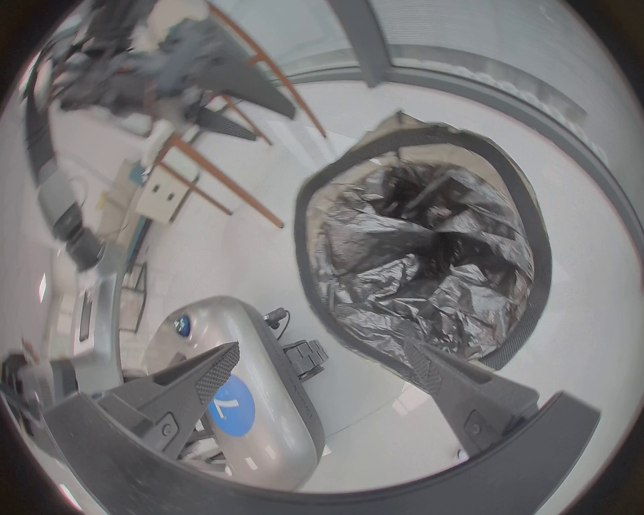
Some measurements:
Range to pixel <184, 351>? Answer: ~254 mm.
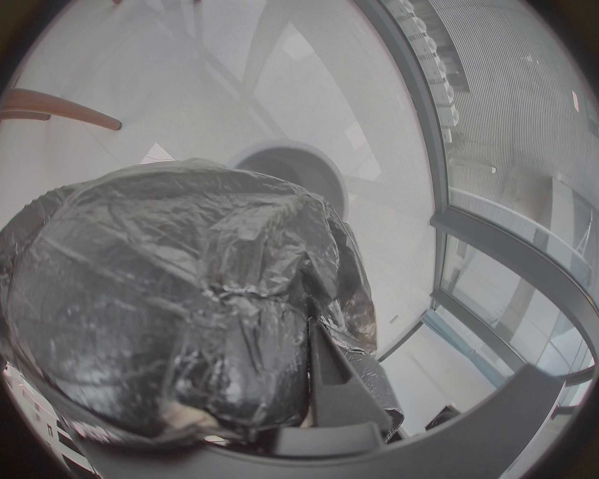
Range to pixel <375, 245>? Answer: ~735 mm.
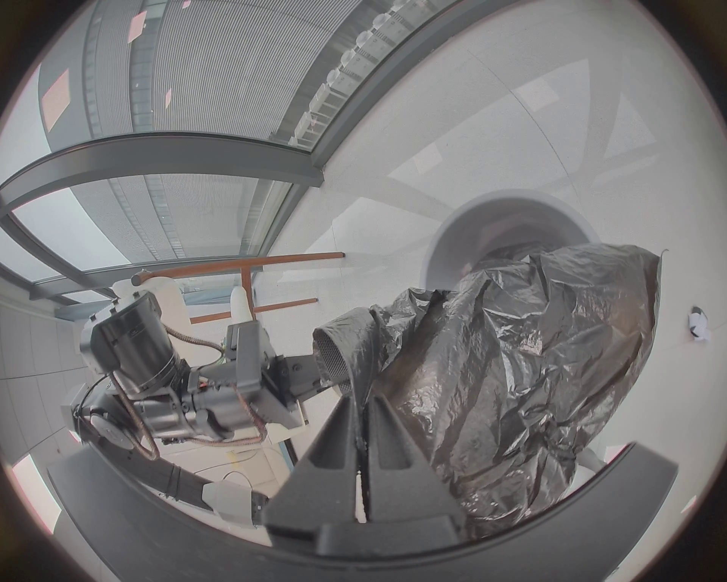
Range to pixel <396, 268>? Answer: ~600 mm.
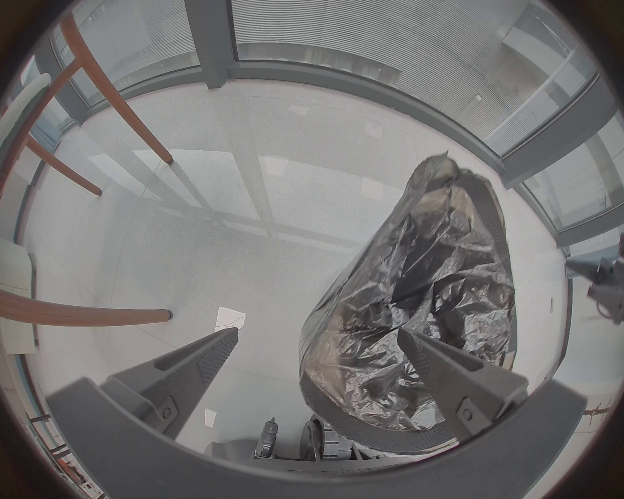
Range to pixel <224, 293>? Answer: ~319 mm.
